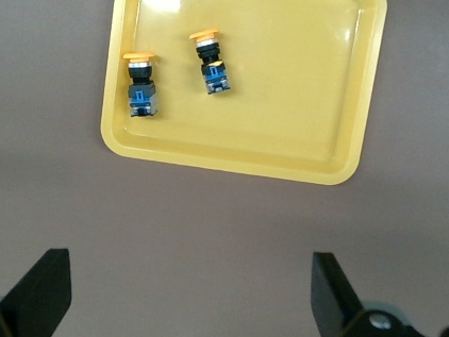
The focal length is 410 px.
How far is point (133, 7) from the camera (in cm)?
52.7
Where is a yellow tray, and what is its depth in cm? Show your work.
Pixel: (300, 29)
Edge pixels: (109, 46), (371, 84)
Span in pixels = √((371 - 109)² + (84 - 46)²) = 265 px
Physical span ≈ 33.5 cm
Depth = focal length · physical span / span in pixels = 410 · 33.5 / 265 = 51.8 cm
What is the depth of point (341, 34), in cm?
53.7
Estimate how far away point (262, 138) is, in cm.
55.3
